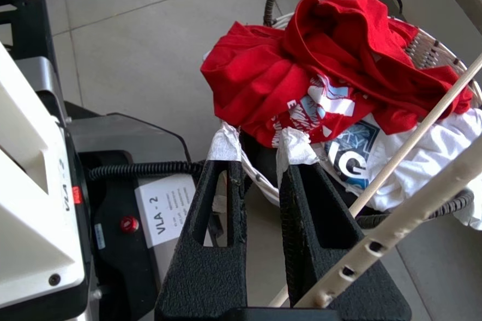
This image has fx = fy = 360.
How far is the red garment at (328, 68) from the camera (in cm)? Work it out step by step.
True size ≈ 18.5 cm
Edge pixels: (319, 0), (337, 135)
Size in the image = sqrt((337 - 319)^2 + (135 - 0)^2) = 136 px
Depth = focal length * true size / size in the image = 360 * 18.5 / 136 = 49.0 cm
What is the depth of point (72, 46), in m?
1.061
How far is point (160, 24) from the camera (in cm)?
105.4
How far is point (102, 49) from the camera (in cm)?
104.5
